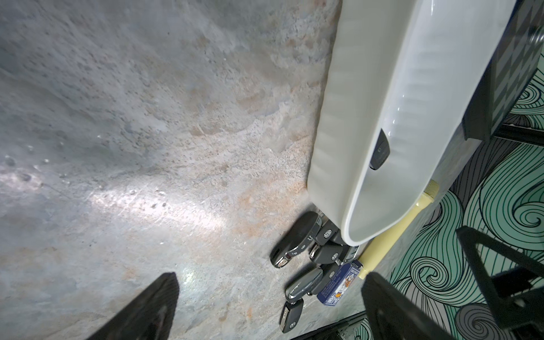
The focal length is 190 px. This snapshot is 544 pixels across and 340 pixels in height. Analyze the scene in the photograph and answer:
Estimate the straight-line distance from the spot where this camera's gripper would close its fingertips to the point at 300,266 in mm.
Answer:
212

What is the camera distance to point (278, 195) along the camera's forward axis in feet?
0.645

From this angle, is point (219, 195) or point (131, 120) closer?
point (131, 120)

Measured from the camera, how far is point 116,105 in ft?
0.330

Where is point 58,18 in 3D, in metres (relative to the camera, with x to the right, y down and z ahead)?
(-0.088, -0.061, 0.080)

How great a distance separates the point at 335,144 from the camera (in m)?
0.162

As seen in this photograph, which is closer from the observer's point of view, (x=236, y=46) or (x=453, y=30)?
(x=236, y=46)

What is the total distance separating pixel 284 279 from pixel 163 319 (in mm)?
221

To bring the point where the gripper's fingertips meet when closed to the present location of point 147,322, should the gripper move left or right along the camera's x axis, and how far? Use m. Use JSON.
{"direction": "left", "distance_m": 0.046}

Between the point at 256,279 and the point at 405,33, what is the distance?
0.829 feet

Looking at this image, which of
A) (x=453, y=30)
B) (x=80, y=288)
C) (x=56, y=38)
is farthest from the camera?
(x=453, y=30)

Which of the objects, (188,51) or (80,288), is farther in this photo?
(80,288)

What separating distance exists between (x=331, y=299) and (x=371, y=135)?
0.351 meters

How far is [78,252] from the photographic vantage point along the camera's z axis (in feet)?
0.390

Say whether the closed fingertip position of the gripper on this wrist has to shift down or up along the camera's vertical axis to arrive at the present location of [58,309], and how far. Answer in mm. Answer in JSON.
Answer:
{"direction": "down", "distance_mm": 35}

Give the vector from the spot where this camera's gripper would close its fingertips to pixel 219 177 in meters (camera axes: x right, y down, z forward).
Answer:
(-0.039, -0.047, 0.056)

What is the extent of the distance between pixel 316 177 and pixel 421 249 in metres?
0.758

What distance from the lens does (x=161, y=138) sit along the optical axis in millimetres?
119

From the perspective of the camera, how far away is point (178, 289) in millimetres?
98

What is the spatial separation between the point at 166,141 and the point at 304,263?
0.253 metres

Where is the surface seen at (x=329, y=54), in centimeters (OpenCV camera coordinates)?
(5.1, -9.2, 15.9)

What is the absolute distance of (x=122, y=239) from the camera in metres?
0.130

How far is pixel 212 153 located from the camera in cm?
14.0

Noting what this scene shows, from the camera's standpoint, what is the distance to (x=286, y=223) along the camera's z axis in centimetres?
22.3

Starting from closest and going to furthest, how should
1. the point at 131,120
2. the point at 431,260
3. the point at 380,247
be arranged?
the point at 131,120 → the point at 380,247 → the point at 431,260

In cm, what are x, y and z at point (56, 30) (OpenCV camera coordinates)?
(-9.0, -5.7, 8.1)

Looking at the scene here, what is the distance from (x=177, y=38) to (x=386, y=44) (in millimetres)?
122
